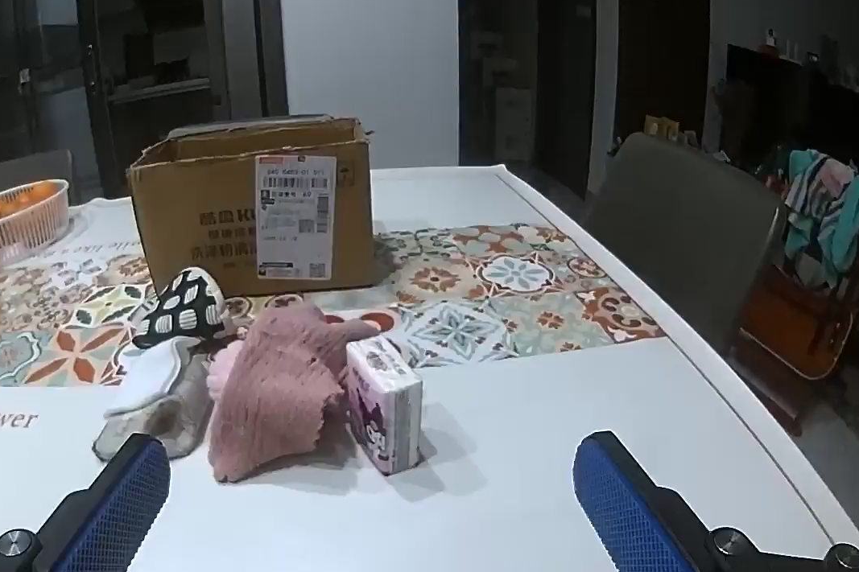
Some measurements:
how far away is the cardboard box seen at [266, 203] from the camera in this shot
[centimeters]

That's 44.8 centimeters.

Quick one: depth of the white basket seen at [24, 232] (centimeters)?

I'd estimate 62.9 centimeters.

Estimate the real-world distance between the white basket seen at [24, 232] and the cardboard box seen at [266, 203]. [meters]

Estimated: 0.472 meters.

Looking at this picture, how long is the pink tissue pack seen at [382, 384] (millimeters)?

I make the pink tissue pack seen at [382, 384] about 85 millimeters.

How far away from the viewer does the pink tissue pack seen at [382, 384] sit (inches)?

Close to 10.4 inches.

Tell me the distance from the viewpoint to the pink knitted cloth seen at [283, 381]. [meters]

It's about 0.285 meters away.

